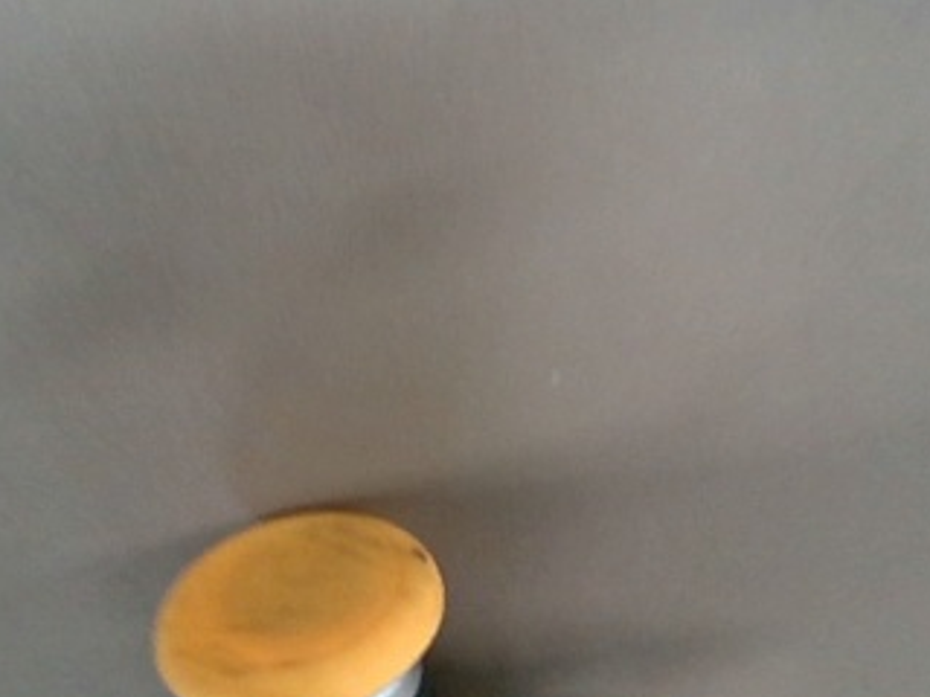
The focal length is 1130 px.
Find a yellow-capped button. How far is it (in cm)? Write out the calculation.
Location: (303, 614)
Edges: (158, 618), (440, 618)
Apparent size = 440 - 158 = 282 px
Actual size ≈ 3.7 cm
Depth = focal length * actual size / apparent size = 1130 * 3.7 / 282 = 14.8 cm
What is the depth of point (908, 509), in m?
0.160
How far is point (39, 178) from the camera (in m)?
0.144
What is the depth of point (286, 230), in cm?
14.6
